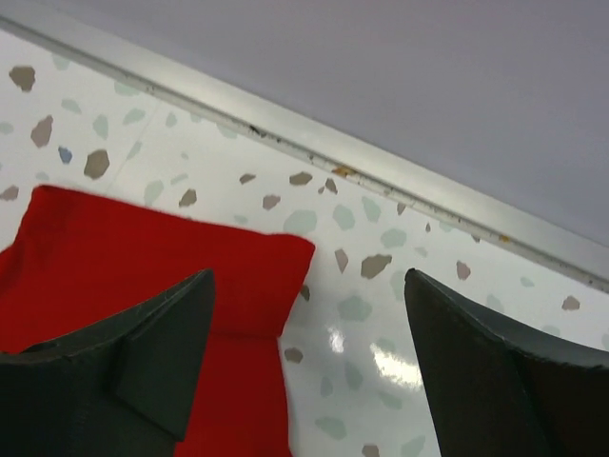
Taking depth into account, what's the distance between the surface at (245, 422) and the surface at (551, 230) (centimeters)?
21.3 cm or so.

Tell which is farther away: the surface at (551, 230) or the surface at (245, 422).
The surface at (551, 230).

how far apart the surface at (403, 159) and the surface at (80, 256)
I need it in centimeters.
It comes to 20.0 cm.

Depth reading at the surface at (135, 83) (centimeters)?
Roughly 23.8 cm.

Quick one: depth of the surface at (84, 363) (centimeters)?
That's 6.6 cm.

